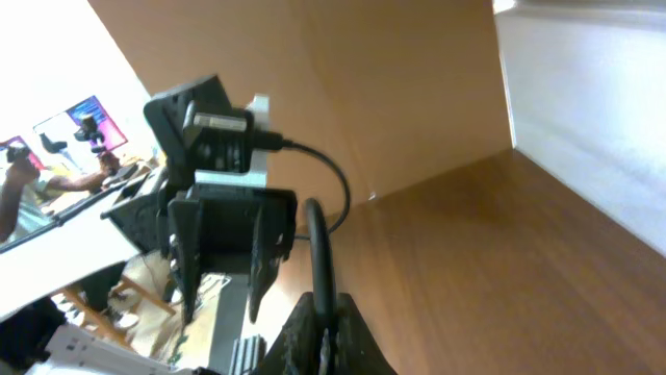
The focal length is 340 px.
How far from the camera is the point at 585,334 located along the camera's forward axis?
502mm

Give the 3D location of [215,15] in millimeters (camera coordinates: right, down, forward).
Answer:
(-240, -361, 706)

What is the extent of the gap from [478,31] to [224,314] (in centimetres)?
191.4

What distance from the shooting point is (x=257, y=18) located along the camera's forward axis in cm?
71.5

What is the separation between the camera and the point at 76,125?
2147 millimetres

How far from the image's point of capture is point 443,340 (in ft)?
1.89

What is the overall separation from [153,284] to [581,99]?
8.858 feet

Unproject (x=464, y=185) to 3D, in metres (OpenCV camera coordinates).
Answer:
(0.350, -0.002, 0.879)

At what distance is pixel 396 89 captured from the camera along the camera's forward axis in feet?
2.69

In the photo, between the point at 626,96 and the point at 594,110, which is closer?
the point at 626,96

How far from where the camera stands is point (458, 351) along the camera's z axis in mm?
551

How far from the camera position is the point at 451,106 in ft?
2.81

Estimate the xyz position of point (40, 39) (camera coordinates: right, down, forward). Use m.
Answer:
(-1.721, -0.876, 1.988)

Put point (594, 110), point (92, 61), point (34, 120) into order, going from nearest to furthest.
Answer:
point (594, 110) < point (92, 61) < point (34, 120)

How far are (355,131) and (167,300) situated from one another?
6.859 ft

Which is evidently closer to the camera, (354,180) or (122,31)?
(122,31)

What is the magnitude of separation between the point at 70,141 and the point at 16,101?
394mm

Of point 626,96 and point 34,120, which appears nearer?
point 626,96

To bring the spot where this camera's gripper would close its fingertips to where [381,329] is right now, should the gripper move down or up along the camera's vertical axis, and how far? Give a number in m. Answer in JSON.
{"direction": "down", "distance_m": 0.235}

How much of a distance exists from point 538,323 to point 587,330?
0.207 ft

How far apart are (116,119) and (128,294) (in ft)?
3.74

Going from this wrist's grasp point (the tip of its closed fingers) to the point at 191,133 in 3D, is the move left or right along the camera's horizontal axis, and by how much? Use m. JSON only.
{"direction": "left", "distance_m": 0.090}

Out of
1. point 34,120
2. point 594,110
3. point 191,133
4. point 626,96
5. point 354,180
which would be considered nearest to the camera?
point 191,133

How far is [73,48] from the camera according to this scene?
2.03 m

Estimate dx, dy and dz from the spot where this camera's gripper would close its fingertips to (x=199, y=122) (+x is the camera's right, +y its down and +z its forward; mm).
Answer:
(-83, -76, 121)

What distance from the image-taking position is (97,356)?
41.5 cm

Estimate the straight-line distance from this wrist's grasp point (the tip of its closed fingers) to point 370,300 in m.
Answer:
0.64
